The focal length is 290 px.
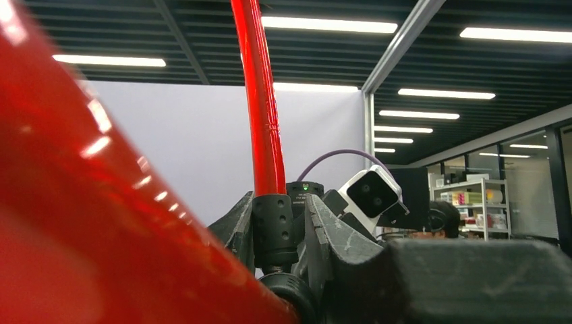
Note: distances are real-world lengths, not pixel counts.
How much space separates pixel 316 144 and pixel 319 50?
200.9 centimetres

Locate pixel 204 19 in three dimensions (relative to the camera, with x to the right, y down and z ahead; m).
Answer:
(-0.666, -1.170, 2.374)

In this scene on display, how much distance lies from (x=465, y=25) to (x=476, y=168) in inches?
117.24

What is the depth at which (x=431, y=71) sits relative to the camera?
310.4 cm

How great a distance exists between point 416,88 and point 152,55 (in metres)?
2.910

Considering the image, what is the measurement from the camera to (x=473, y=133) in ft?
14.962

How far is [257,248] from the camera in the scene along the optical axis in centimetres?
7.9

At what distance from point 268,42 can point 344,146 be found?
2.001 m

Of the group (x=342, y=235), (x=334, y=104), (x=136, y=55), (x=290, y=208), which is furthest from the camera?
(x=136, y=55)

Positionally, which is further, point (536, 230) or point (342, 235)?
point (536, 230)

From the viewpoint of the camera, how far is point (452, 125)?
4.319 metres

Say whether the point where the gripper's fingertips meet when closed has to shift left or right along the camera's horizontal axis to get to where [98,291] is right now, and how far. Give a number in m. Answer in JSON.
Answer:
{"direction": "left", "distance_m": 0.017}

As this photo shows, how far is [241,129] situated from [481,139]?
4918 millimetres

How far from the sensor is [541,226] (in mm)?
3833

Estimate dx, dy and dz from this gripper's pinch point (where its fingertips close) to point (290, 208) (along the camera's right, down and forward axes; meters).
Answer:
(0.005, -0.001, -0.037)

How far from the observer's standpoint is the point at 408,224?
95.3cm

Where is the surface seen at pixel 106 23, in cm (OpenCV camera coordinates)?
(-151.1, -117.6, 243.4)

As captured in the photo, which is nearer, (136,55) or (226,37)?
(226,37)

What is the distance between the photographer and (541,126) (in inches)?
153.57

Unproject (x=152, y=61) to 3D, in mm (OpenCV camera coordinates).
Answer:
(-1347, -1015, 2913)

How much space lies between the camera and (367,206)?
0.296m

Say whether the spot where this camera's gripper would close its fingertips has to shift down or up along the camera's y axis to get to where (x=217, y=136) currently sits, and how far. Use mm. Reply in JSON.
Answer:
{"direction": "up", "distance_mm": 99}

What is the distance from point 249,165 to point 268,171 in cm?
78.1

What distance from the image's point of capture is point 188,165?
89.0 cm

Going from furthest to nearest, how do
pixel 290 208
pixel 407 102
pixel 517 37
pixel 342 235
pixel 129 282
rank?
pixel 407 102, pixel 517 37, pixel 290 208, pixel 342 235, pixel 129 282

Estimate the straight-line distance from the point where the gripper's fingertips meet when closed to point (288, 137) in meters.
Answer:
0.765

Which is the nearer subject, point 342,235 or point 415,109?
point 342,235
